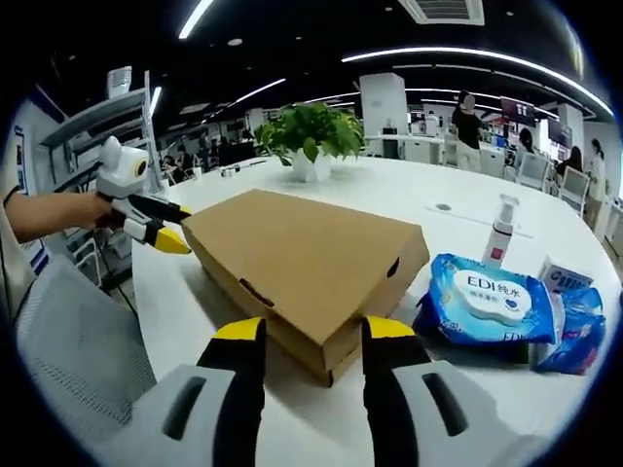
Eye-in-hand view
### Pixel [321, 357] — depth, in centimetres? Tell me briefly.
Relative to the camera, pixel [321, 357] sits at a depth of 9.6 centimetres.

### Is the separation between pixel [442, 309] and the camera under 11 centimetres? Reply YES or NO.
NO

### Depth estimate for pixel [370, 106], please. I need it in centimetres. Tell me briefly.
The estimated depth of pixel [370, 106] from the camera is 456.3 centimetres.

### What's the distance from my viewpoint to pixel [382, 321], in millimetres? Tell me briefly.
The range from the camera to pixel [382, 321] is 96 millimetres.

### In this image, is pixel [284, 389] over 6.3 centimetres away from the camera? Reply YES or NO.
YES

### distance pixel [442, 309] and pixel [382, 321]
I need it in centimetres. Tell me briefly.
Going straight from pixel [442, 309] to pixel [382, 321] covers 10.0 centimetres.

